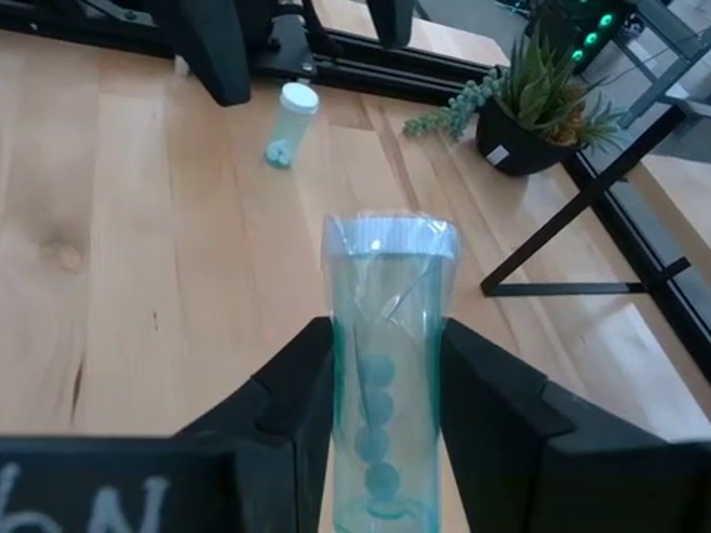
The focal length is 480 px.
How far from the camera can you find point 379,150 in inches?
17.32

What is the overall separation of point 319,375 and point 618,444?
4.3cm

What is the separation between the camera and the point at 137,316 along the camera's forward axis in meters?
0.260

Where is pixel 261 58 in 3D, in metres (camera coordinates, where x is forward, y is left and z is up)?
(0.414, 0.083, 0.183)

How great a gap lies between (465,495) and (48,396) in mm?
214

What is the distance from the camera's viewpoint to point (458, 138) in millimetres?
503

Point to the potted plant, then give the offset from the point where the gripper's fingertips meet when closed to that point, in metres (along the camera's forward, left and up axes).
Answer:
(535, 102), offset (0.319, -0.154, 0.163)

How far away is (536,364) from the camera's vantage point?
0.357m

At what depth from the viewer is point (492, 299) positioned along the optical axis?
14.94 inches

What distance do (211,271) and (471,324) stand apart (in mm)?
190

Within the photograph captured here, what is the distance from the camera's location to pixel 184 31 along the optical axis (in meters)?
0.112

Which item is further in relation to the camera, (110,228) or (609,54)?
(609,54)

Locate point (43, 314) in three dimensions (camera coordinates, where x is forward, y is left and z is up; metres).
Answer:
(0.240, 0.162, -0.025)

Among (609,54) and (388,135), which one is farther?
(609,54)

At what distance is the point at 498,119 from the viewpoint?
453 millimetres

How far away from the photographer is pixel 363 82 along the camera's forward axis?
48.0 cm

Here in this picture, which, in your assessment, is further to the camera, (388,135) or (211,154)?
(388,135)

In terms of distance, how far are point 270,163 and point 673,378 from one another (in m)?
0.375
